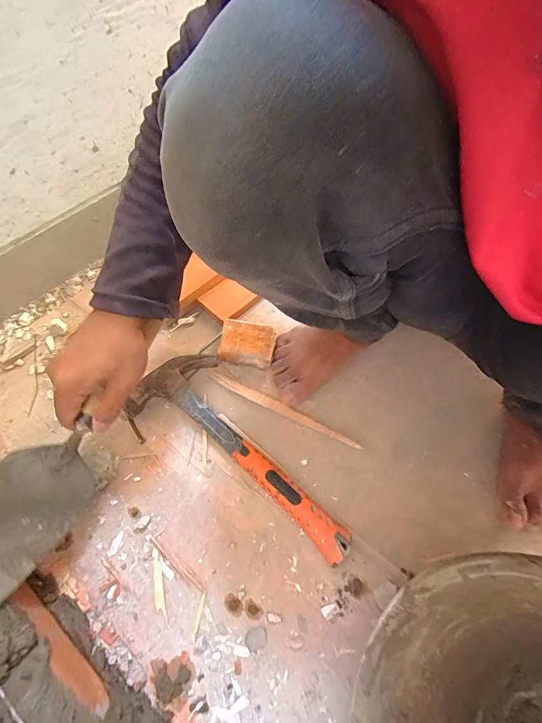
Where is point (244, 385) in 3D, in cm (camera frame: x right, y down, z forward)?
(-3.6, 3.2, 48.0)

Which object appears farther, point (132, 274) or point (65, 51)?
point (65, 51)

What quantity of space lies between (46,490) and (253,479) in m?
0.209

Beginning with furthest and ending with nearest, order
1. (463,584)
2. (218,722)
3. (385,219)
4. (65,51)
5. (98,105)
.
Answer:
1. (98,105)
2. (65,51)
3. (218,722)
4. (463,584)
5. (385,219)

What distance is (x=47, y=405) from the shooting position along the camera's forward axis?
0.448 meters

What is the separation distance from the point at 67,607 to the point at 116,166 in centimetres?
53.5

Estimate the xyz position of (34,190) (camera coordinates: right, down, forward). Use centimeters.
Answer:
(-29.0, -21.0, 43.4)

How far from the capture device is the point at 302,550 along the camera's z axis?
1.269 feet

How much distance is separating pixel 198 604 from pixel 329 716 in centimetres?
15.2

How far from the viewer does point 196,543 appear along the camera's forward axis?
1.260 ft

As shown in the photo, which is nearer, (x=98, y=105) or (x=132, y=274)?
(x=132, y=274)

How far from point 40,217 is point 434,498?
0.605 m

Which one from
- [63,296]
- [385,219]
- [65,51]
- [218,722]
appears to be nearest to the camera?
[385,219]

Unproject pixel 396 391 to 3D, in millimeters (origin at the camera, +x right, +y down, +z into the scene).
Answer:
(171, 40, 481)

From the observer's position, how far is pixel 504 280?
0.685 feet

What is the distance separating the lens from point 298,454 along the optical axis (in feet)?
1.437

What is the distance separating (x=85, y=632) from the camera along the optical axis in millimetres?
339

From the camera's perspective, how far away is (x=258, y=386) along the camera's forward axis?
484mm

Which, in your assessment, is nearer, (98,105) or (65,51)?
(65,51)

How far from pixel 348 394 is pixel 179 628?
0.320m

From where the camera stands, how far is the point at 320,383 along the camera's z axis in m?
0.465

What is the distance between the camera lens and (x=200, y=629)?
1.140 feet

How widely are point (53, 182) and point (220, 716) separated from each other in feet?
1.981
